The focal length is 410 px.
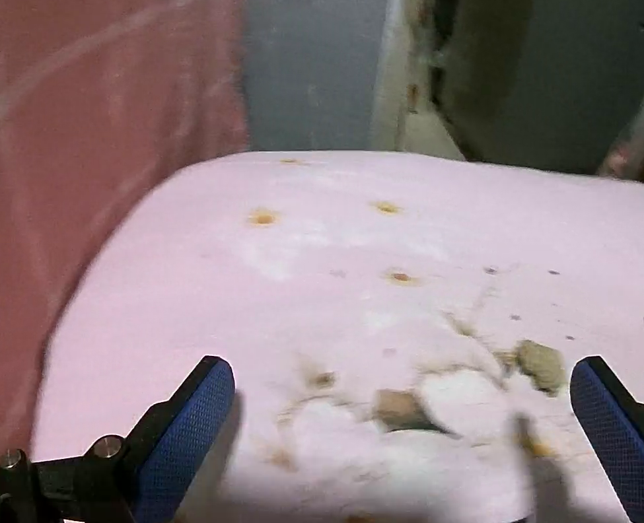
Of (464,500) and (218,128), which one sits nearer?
(464,500)

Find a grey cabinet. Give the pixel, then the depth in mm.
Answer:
(556, 37), 770 mm

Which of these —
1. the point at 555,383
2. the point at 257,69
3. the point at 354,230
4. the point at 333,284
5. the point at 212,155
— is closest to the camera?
the point at 555,383

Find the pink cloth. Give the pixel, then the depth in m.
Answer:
[370,262], 0.192 m

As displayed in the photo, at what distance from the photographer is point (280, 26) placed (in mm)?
499

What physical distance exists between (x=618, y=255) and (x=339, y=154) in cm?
19.4

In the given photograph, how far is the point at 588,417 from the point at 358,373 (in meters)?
0.09

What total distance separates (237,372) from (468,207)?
16.5 centimetres

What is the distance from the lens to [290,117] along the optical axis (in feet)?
1.98

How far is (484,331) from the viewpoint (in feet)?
0.55

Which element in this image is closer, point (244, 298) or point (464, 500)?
point (464, 500)

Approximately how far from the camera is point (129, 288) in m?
0.18

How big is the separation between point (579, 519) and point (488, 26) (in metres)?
1.21

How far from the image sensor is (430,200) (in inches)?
9.16

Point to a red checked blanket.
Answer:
[39,63]

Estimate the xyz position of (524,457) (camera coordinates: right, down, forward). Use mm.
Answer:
(69, 72, 119)

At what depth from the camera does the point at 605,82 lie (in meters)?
0.84

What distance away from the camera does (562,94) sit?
2.904 ft

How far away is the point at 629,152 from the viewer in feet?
3.03

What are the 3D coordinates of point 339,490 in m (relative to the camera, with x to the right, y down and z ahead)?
(0.003, 0.073, 0.115)
